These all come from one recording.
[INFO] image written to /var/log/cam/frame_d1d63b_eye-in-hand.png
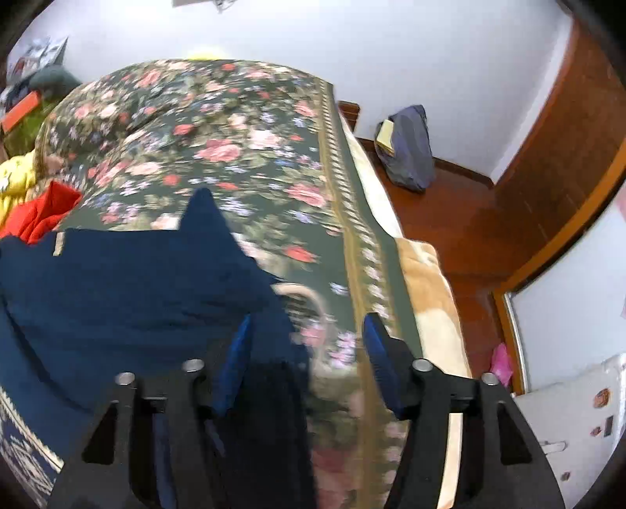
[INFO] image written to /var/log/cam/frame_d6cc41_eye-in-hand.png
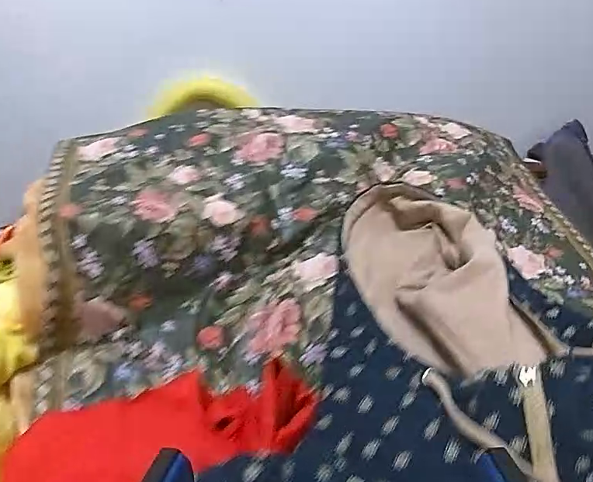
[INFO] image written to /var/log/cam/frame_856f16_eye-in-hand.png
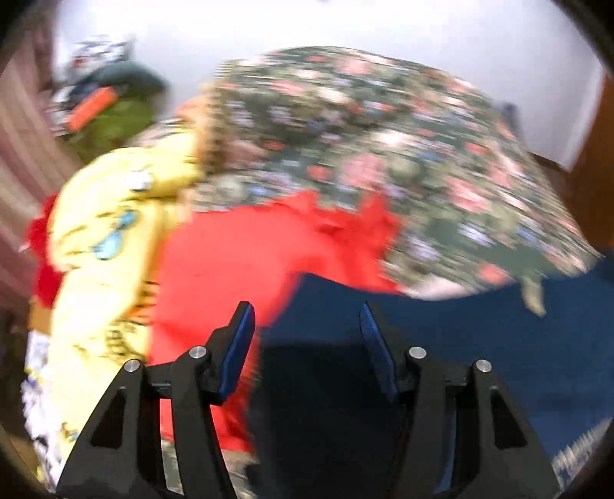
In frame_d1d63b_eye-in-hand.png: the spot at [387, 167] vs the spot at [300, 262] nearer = spot at [300, 262]
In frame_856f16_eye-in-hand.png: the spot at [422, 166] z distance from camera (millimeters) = 268
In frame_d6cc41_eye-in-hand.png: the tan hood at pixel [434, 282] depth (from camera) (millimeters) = 356
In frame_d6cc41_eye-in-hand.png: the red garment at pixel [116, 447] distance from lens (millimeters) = 315
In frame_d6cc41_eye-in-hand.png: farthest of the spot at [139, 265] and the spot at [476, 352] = spot at [139, 265]
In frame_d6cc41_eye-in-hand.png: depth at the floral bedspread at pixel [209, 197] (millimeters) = 525
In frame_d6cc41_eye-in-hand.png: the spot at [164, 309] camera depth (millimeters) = 488
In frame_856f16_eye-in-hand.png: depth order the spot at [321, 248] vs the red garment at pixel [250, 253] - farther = red garment at pixel [250, 253]
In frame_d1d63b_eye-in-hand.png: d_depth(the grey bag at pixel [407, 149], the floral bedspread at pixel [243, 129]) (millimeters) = 746
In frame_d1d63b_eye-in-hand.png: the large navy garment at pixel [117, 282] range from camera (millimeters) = 134
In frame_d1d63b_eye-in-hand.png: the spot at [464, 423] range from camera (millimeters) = 55
